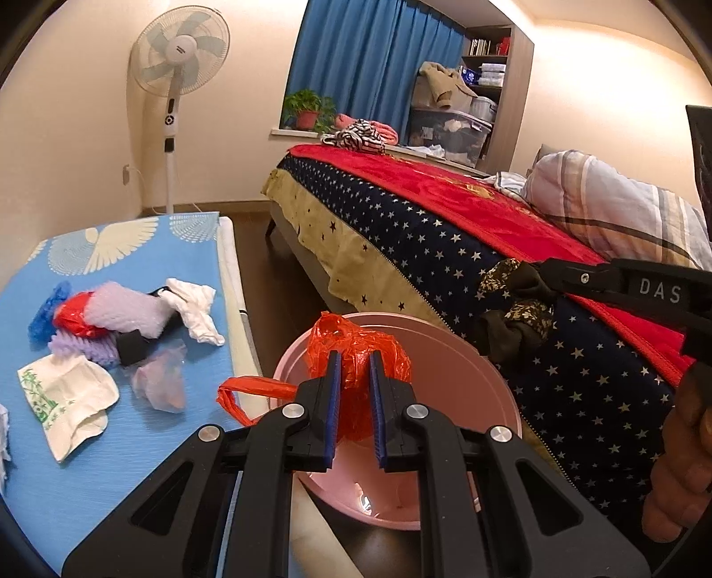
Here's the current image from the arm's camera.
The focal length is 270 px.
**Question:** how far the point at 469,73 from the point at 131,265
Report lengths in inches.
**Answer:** Approximately 119.7 inches.

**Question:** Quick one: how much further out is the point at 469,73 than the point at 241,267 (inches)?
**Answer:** Approximately 34.7 inches.

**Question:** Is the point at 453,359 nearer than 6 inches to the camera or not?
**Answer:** No.

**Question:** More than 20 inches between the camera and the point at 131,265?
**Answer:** No.

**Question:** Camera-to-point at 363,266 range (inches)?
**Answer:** Approximately 19.5 inches.

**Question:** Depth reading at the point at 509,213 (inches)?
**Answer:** Approximately 17.0 inches.

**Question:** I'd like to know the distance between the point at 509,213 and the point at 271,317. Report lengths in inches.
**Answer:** Approximately 28.9 inches.

